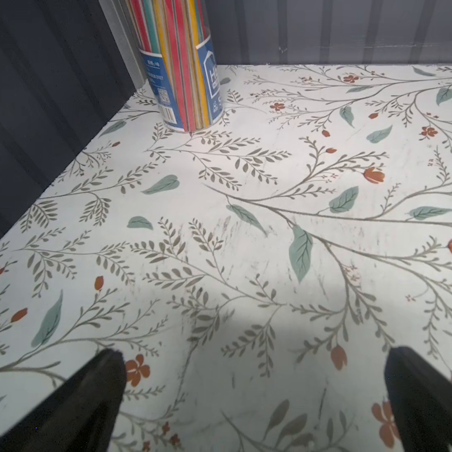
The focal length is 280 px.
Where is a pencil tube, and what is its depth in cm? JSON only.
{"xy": [182, 65], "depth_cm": 23.9}
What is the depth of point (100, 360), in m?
0.085
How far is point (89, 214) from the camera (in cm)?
22.9
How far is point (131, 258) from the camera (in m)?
0.196
